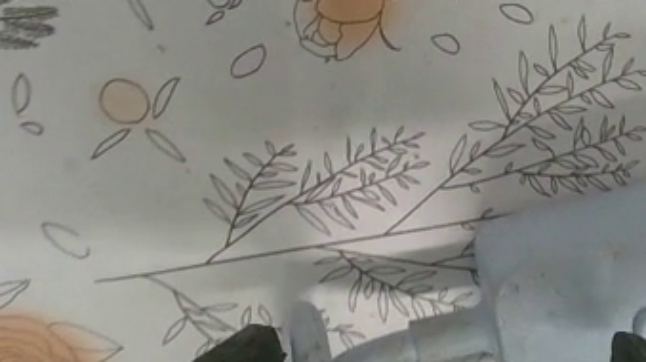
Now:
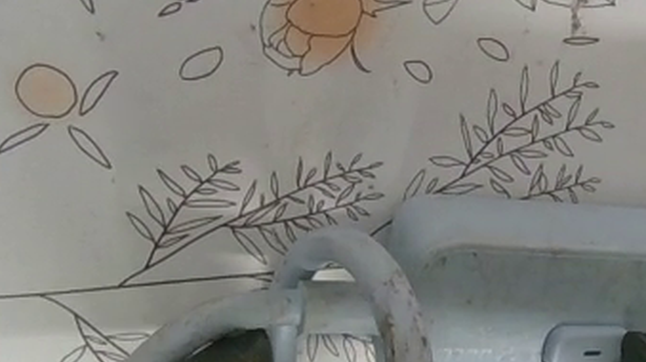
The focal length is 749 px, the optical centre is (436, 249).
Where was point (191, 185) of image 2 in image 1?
[255, 170]
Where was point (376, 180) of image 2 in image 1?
[420, 149]
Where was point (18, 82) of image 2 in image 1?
[101, 97]
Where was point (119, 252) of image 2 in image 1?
[201, 234]
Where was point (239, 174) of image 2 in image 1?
[295, 156]
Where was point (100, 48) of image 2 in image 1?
[162, 59]
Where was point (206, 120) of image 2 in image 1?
[260, 111]
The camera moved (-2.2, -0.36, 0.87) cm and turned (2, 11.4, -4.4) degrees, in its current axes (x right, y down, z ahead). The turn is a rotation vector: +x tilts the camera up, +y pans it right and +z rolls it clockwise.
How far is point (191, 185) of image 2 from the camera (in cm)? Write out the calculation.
Same point in image 1: (255, 170)
Lens distortion: small
With the camera's turn undone = (255, 170) rotated by (-2, -11.4, 4.4) degrees = (94, 171)
Disparity in x = 94 - 191 = -97 px
Pixels from centre = 94 - 436 = -342 px
Depth = (focal length · move right - pixels from centre · move ahead) / disparity = (749 · (-2.2) - (-342) · 0.87) / (-97) = (-1647.8 - (-297.54)) / (-97) = -1350.26 / (-97) = 13.9 cm
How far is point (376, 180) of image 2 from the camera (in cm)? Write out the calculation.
Same point in image 1: (420, 149)
Lens distortion: small
With the camera's turn undone = (420, 149) rotated by (-2, -11.4, 4.4) degrees = (276, 167)
Disparity in x = 276 - 376 = -100 px
Pixels from centre = 276 - 436 = -160 px
Depth = (focal length · move right - pixels from centre · move ahead) / disparity = (749 · (-2.2) - (-160) · 0.87) / (-100) = (-1647.8 - (-139.2)) / (-100) = -1508.6 / (-100) = 15.1 cm
